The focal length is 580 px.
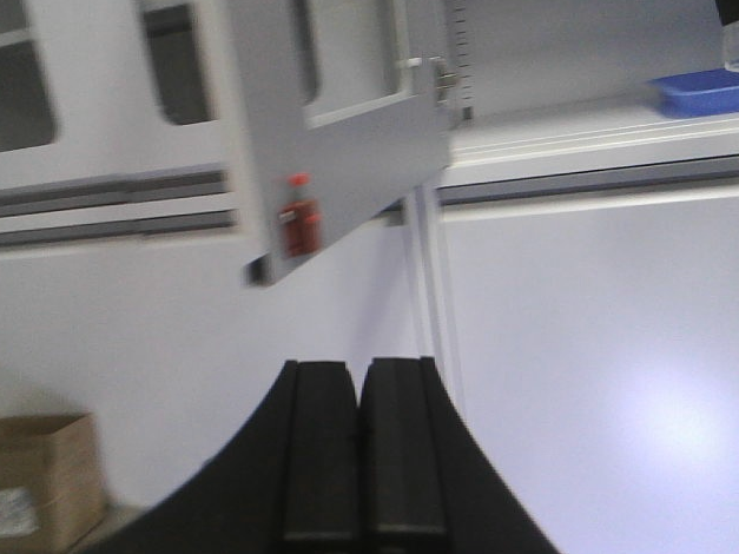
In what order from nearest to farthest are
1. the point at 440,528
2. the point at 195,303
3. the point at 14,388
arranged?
1. the point at 440,528
2. the point at 195,303
3. the point at 14,388

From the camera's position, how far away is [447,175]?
768 mm

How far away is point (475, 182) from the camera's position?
769 mm

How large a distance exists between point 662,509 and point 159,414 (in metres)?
0.867

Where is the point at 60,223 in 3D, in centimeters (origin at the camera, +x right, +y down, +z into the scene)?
(-51.7, -9.0, 97.1)

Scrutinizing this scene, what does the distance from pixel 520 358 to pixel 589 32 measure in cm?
64.7

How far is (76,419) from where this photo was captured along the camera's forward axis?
3.749 feet

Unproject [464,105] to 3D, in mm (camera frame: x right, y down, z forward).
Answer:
(194, -350, 1180)

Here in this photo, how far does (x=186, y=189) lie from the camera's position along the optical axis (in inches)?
31.75

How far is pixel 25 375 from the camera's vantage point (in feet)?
4.021

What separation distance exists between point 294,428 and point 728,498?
928 millimetres

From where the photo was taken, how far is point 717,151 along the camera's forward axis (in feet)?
2.257

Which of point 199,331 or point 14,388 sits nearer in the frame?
point 199,331

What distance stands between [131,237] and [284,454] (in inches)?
39.42

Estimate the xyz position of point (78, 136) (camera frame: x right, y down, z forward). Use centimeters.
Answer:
(-39.6, -19.2, 78.4)

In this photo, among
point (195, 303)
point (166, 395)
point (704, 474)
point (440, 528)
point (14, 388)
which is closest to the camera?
point (440, 528)

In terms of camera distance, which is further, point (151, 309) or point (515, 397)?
point (151, 309)

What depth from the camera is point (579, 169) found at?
0.730 metres

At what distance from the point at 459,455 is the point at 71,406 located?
1306 mm

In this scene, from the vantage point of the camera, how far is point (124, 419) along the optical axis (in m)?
1.163

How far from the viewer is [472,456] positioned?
3.43 inches

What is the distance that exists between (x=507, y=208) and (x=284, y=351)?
1.451ft

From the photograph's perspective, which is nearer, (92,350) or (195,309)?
(195,309)
